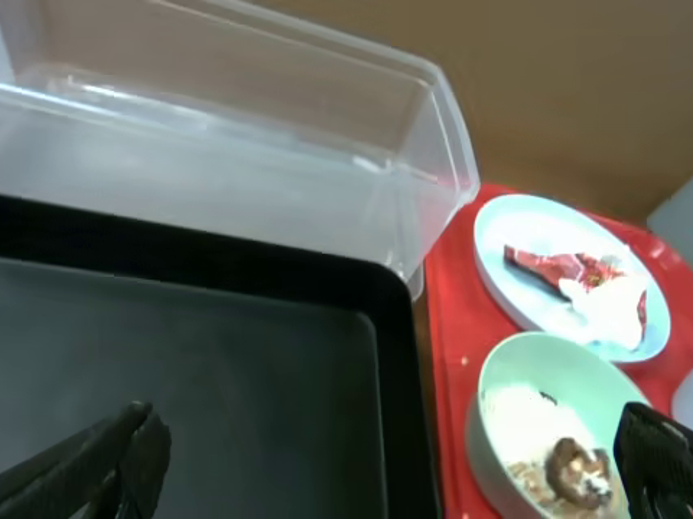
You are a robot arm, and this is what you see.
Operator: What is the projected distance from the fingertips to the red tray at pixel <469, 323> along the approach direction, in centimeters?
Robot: 21.5 cm
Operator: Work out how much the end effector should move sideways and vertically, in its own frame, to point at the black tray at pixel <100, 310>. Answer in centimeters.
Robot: left 15.9 cm / down 6.4 cm
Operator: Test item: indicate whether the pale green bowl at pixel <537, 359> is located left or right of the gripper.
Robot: right
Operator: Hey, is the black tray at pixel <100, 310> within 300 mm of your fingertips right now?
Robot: yes
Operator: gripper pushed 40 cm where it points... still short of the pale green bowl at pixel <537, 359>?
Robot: no
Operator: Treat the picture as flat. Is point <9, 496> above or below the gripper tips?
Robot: below
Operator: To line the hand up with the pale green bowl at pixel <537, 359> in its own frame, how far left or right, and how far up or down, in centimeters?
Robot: right 9.4 cm / down 11.7 cm
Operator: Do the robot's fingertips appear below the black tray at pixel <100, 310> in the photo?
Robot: yes
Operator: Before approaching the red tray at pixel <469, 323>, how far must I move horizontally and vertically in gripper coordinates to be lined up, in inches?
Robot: right 2.2 in / down 4.7 in
